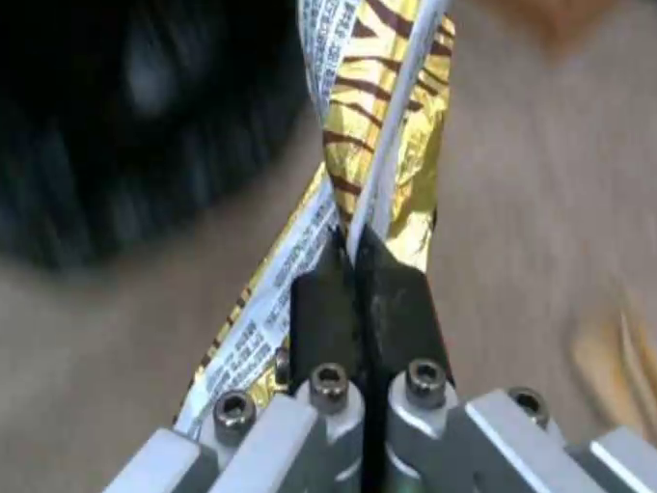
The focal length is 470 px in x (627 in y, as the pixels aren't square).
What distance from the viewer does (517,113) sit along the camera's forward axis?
76.8 cm

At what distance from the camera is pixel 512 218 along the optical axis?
0.649 metres

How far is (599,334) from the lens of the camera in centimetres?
51.9

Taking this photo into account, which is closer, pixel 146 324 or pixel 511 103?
pixel 146 324

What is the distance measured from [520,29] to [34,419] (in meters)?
0.870

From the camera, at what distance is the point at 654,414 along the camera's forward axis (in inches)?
18.43

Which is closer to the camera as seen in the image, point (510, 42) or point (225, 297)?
point (225, 297)

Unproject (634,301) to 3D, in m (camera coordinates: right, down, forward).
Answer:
(0.376, 0.051, 0.592)

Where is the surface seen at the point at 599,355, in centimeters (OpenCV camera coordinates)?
(29.1, 8.9, 51.5)

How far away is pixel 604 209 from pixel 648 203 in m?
0.071

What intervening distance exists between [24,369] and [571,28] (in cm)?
89.0

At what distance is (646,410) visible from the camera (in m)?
0.472

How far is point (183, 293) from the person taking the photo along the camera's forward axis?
0.544m

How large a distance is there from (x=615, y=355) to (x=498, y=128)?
0.330 metres

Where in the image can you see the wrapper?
(375, 109)

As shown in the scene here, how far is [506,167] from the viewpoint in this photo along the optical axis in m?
0.700

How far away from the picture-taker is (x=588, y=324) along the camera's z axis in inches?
22.43

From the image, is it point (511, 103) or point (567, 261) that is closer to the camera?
point (567, 261)
